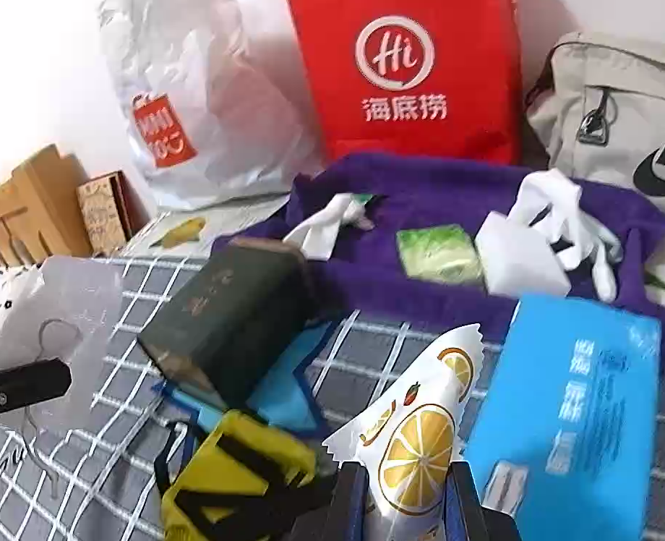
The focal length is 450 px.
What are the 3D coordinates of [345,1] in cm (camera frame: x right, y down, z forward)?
(0.1, -29.3, 41.8)

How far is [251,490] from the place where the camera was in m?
0.231

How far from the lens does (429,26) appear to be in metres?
0.399

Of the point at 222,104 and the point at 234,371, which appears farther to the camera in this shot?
the point at 222,104

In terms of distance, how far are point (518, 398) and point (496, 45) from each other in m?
0.356

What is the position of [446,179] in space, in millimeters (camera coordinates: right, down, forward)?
(119, -101, 465)

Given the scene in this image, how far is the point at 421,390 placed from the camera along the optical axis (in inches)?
4.35

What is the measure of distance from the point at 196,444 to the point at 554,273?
0.274m

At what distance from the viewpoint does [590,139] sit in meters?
0.373

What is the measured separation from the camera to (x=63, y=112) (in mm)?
840

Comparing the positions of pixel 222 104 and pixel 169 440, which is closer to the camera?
pixel 169 440

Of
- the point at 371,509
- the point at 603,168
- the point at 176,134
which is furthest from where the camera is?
the point at 176,134

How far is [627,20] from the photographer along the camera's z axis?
39.4cm

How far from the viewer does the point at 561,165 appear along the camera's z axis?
420mm

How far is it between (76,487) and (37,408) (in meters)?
0.135

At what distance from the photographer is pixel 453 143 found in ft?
1.537

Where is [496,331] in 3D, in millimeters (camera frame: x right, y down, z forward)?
(110, 39, 282)

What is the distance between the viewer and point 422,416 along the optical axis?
10.3 cm

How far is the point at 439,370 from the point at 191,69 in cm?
46.7

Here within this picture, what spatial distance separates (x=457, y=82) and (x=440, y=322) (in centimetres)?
27.0

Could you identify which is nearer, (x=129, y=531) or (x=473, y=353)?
(x=473, y=353)

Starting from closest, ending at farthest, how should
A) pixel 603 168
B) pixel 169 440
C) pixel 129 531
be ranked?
pixel 129 531 < pixel 169 440 < pixel 603 168

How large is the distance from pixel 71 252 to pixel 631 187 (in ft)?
3.553
